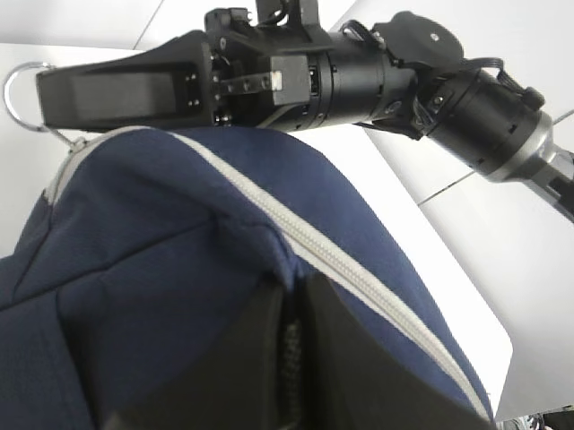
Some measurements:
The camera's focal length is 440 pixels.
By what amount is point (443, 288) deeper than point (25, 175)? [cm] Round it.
30 cm
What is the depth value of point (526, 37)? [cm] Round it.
63 cm
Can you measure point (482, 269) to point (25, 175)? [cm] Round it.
68 cm
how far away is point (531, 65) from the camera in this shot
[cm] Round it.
63 cm
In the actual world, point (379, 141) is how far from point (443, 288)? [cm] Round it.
31 cm
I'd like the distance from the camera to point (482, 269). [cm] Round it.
75 cm
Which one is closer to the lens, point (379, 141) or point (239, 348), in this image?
point (239, 348)
